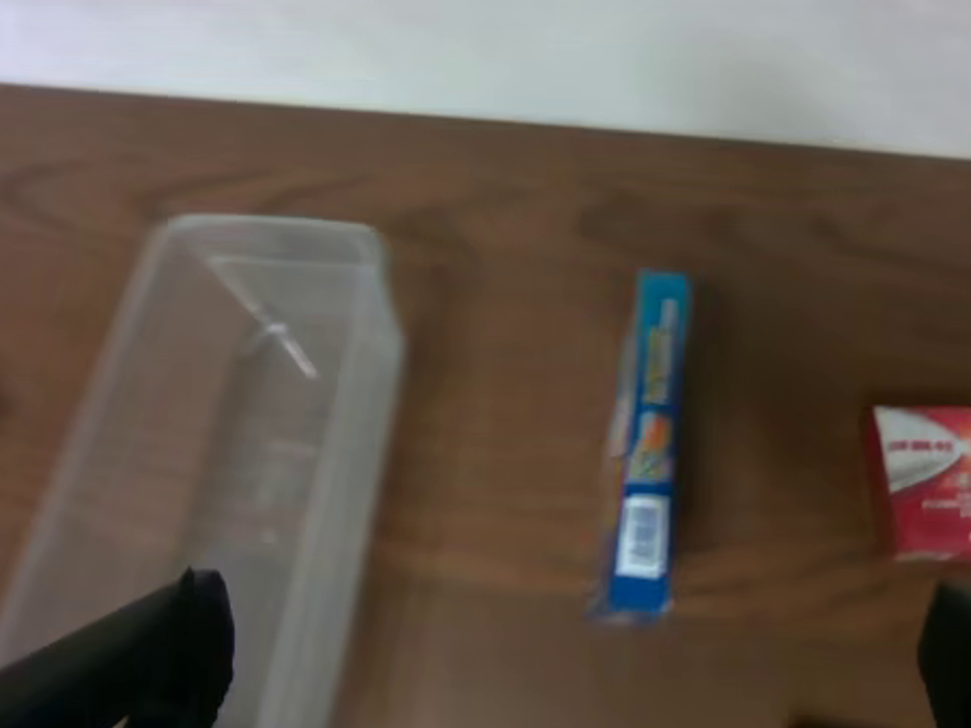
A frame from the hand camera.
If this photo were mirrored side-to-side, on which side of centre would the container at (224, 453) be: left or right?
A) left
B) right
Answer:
B) right
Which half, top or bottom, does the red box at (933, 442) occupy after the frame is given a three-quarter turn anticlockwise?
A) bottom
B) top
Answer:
A) bottom
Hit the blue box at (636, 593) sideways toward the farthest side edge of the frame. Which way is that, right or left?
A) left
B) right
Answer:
A) left
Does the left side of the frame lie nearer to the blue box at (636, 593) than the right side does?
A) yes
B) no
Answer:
B) no
